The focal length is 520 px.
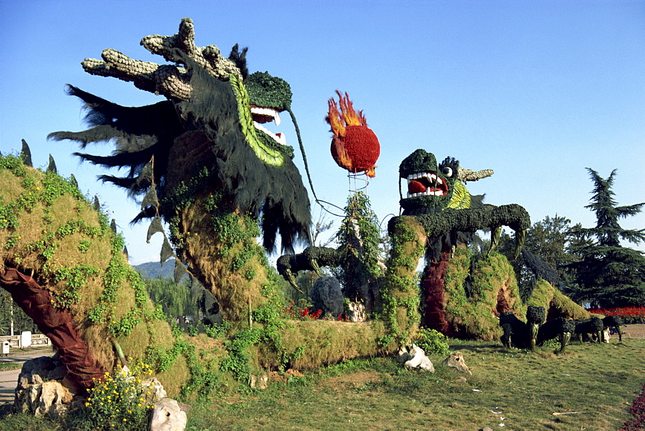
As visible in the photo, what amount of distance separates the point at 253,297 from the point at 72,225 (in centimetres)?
375

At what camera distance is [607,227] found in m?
28.7

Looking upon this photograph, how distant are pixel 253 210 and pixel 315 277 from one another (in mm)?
16070

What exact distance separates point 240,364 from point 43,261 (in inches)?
150

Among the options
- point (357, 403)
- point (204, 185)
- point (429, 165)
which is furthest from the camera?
point (429, 165)

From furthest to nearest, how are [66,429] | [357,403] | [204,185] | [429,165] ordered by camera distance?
1. [429,165]
2. [204,185]
3. [357,403]
4. [66,429]

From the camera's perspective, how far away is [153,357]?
8.03 meters

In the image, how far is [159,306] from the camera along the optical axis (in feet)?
28.4

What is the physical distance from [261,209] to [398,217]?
10.00 ft

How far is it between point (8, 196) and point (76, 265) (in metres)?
1.30

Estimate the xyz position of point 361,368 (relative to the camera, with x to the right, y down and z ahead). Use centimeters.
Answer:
(80, 315, 1065)

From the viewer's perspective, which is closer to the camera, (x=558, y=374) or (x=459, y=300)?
(x=558, y=374)

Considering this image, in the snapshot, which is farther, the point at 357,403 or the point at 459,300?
the point at 459,300

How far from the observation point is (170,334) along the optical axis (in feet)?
28.2

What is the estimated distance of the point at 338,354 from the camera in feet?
34.4

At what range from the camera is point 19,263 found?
23.1ft

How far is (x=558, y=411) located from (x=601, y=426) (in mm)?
838

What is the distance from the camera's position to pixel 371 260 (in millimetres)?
12594

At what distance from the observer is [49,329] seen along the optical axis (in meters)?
7.49

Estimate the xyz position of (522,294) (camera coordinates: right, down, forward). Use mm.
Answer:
(6574, 2591, 17078)

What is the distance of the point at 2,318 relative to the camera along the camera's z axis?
30.5 metres

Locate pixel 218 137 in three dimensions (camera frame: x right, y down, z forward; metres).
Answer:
(-1.95, -1.46, 9.72)
